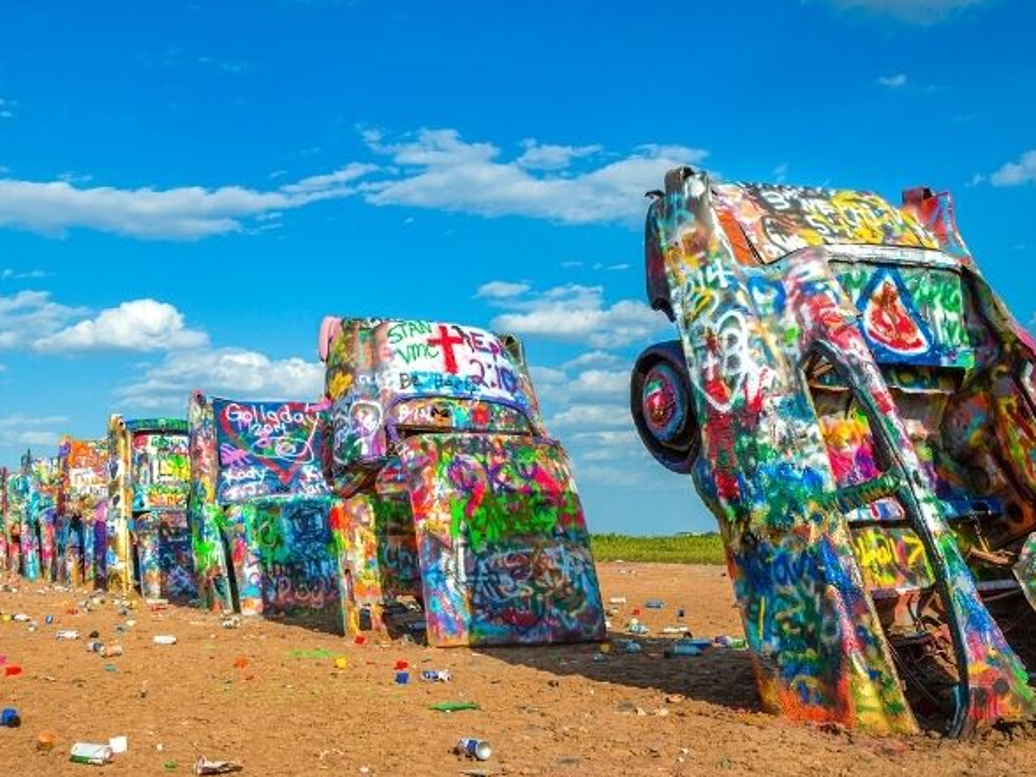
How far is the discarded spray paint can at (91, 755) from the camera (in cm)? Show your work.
Edges: (69, 752), (112, 755)
Real size ≈ 24.0 cm
Size in pixels = sqrt((112 - 69)^2 + (755 - 752)^2) = 43 px
Focal length ≈ 1190 px
Depth = focal length * real size / size in pixels = 1190 * 24.0 / 43 = 664.2 cm
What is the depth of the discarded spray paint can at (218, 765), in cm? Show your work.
Edges: (194, 766), (242, 766)
Real size ≈ 25.2 cm
Size in pixels = 242 - 194 = 48 px
Depth = focal length * real size / size in pixels = 1190 * 25.2 / 48 = 624.8 cm
